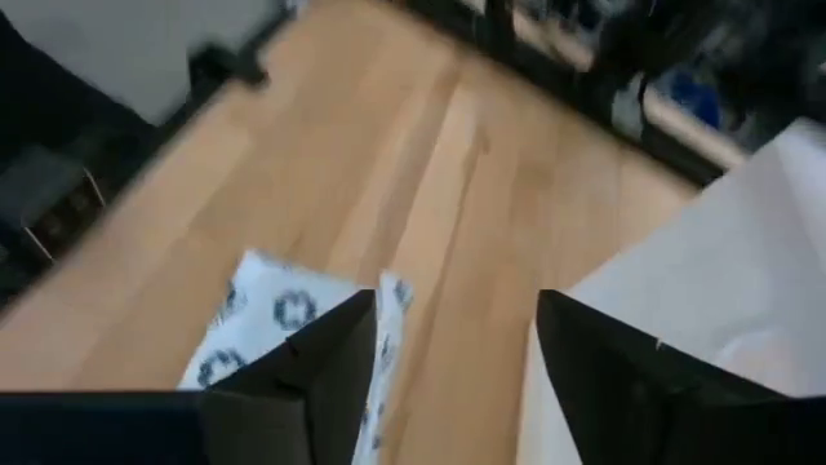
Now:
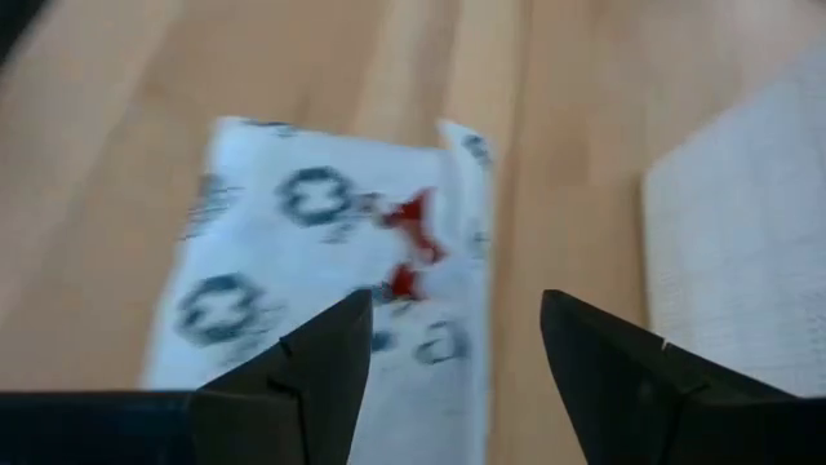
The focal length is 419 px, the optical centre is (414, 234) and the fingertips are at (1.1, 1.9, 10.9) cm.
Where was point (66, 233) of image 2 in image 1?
[128, 313]
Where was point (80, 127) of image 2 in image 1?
[154, 243]
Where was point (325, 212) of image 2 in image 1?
[298, 321]
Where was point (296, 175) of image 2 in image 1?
[284, 293]
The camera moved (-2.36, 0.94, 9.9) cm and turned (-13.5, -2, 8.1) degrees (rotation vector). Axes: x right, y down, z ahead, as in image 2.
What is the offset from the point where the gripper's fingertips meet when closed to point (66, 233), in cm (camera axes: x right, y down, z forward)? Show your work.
Match in image 1: (128, 313)
Lens distortion: small
Without the rotation = (128, 313) rotated by (13.5, 2, -8.1) degrees = (162, 250)
Shift in x = 162 - 66 = 96 px
Pixels from centre = 162 - 414 = -252 px
Depth = (focal length × move right - pixels from centre × move ahead) / shift = (419 × (-2.36) - (-252) × 9.9) / 96 = (-988.84 - (-2494.8)) / 96 = 1505.96 / 96 = 15.7 cm
Right of the camera ≈ -13.3 cm
Down from the camera ≈ -0.1 cm
Offset = (right, down, depth) - fingertips = (-13.3, -0.1, 15.7) - (1.1, 1.9, 10.9) = (-14.4, -2.0, 4.8) cm
Between the fingers? no
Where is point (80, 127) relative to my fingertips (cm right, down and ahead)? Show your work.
Match in image 1: (154, 243)
Lens distortion: small
Without the rotation = (154, 243) rotated by (13.5, 2, -8.1) degrees = (168, 180)
Shift in x = 168 - 80 = 88 px
Pixels from centre = 168 - 414 = -246 px
Depth = (focal length × move right - pixels from centre × move ahead) / shift = (419 × (-2.36) - (-246) × 9.9) / 88 = (-988.84 - (-2435.4)) / 88 = 1446.56 / 88 = 16.4 cm
Right of the camera ≈ -13.2 cm
Down from the camera ≈ -4.3 cm
Offset = (right, down, depth) - fingertips = (-13.2, -4.3, 16.4) - (1.1, 1.9, 10.9) = (-14.3, -6.2, 5.5) cm
Between the fingers? no
